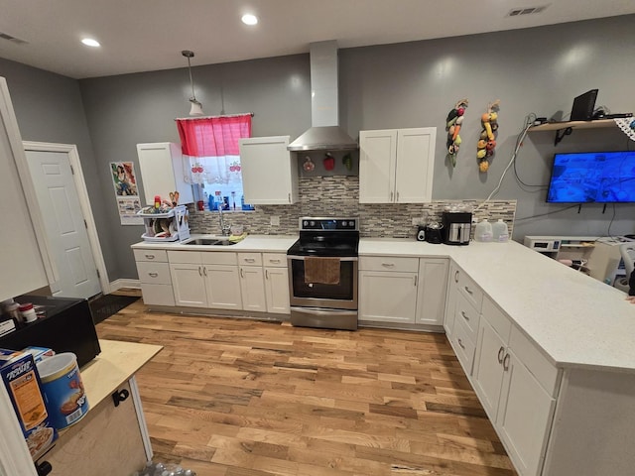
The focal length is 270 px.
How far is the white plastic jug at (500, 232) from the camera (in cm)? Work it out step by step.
Edges: (500, 218), (500, 242)
Real span ≈ 23.9 cm
Apparent span = 242 - 218 = 24 px
Depth = focal length * real span / apparent span = 270 * 23.9 / 24 = 268.9 cm
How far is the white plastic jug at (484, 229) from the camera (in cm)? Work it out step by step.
Edges: (484, 219), (484, 242)
Real span ≈ 23.9 cm
Apparent span = 242 - 219 = 23 px
Depth = focal length * real span / apparent span = 270 * 23.9 / 23 = 280.6 cm
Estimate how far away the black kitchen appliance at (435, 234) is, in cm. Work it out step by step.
Edges: (434, 223), (434, 244)
Real span ≈ 21.3 cm
Apparent span = 244 - 223 = 21 px
Depth = focal length * real span / apparent span = 270 * 21.3 / 21 = 273.9 cm
